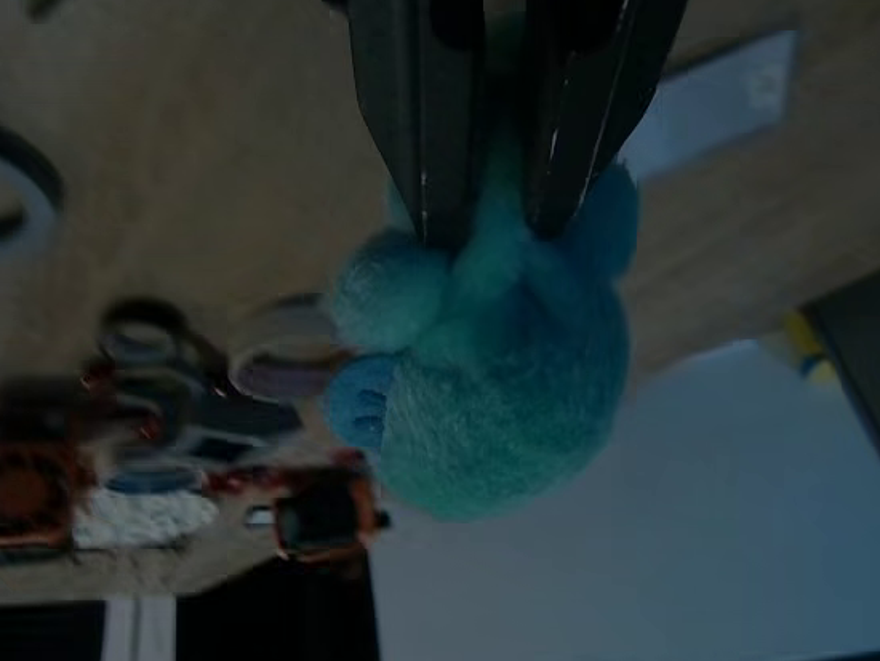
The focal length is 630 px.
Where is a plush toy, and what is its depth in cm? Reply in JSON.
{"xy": [488, 384], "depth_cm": 9.5}
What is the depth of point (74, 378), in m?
0.36
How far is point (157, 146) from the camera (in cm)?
23.5
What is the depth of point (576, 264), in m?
0.10
